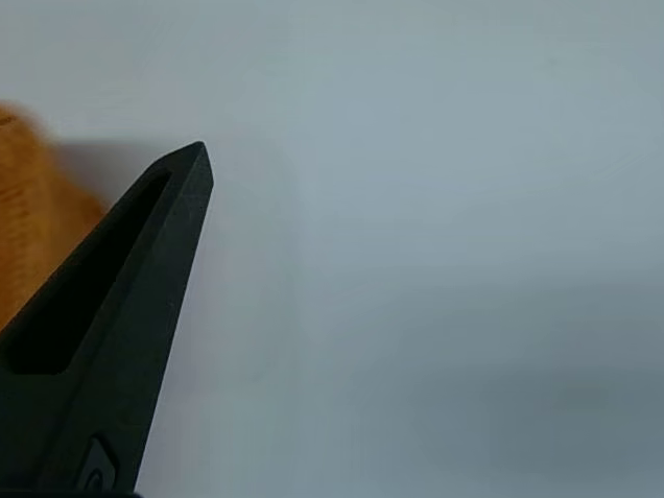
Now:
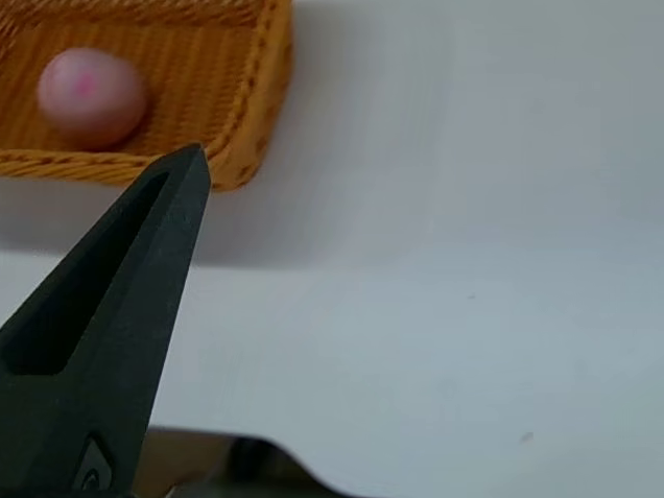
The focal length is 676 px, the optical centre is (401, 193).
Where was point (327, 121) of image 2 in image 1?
hidden
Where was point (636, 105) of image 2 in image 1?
[555, 287]
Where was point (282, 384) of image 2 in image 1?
out of view
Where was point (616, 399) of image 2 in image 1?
out of view
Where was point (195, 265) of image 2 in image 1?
out of view
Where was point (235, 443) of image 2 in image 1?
out of view
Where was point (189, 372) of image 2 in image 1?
out of view
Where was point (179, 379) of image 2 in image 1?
out of view
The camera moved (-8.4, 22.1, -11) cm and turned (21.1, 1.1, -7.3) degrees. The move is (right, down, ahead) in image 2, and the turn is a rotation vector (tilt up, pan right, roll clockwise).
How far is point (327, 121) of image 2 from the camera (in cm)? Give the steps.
In image 1: hidden, so can't triangulate
Depth by eye ≈ 43.3 cm
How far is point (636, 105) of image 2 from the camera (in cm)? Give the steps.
In image 1: (555, 287)
Lens distortion: small
Corrected for the turn = (555, 287) rotated by (-21.1, -1.1, 7.3) degrees = (529, 588)
Parallax in y = 588 − 105 = 483 px
Pixels from centre = 588 − 193 = 395 px
Depth = (focal length × move down − pixels from centre × move ahead) ÷ parallax = (676 × 22.1 − 395 × (-11)) ÷ 483 = (14939.6 − (-4345)) ÷ 483 = 19284.6 ÷ 483 = 39.9 cm
